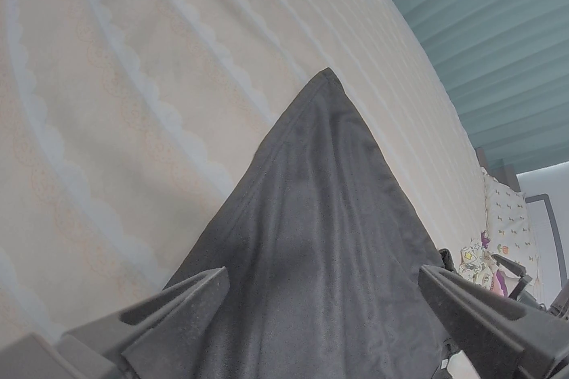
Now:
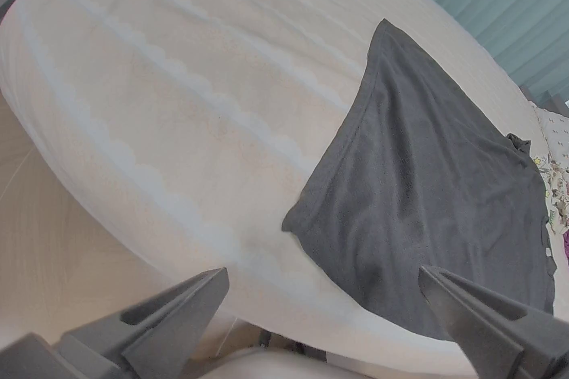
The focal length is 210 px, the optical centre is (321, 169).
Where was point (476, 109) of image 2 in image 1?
[412, 213]
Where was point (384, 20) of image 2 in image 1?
[330, 71]
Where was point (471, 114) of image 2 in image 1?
[401, 224]
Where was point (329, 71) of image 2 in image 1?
[153, 199]
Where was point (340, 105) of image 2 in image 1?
[150, 273]
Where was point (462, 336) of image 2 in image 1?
on the gripper
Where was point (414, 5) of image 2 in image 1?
[392, 45]
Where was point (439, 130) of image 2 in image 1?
[331, 279]
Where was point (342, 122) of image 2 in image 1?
hidden
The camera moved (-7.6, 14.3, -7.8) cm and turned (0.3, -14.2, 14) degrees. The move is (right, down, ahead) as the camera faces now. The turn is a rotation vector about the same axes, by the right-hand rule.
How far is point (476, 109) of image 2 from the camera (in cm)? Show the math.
Same point in image 1: (412, 213)
Lens distortion: too large to triangulate
Depth by eye ≈ 34.6 cm
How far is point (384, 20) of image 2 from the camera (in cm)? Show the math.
Same point in image 1: (330, 71)
Lens distortion: too large to triangulate
Depth by eye ≈ 32.9 cm
